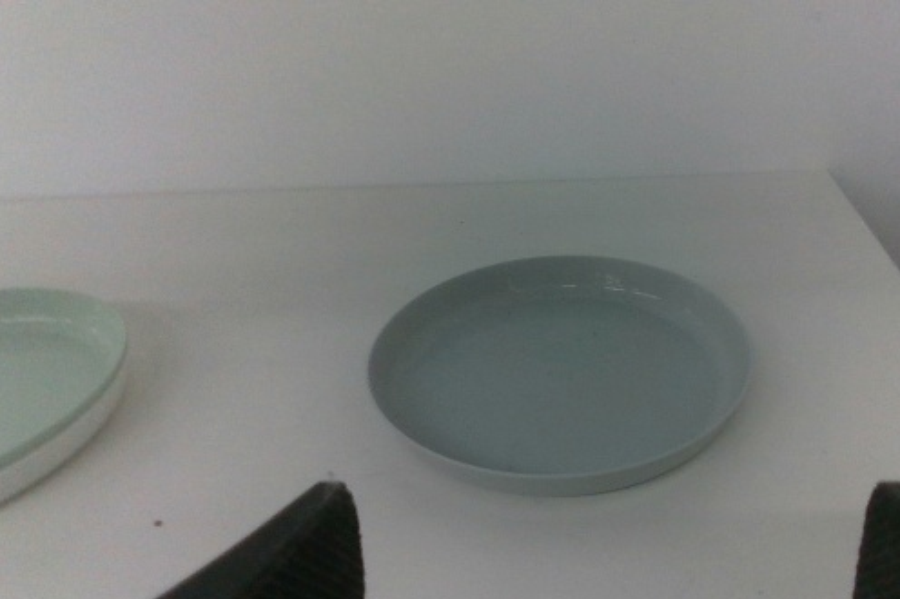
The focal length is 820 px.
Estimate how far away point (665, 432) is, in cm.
36.6
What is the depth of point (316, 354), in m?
0.433
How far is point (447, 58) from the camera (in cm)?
57.6
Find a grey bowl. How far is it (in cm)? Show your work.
Location: (557, 371)
Endpoints: (369, 375), (746, 375)
Size in the image = 746 - 369 = 377 px
Actual size ≈ 17.8 cm
Distance = focal length · actual size / size in the image = 820 · 17.8 / 377 = 38.7 cm
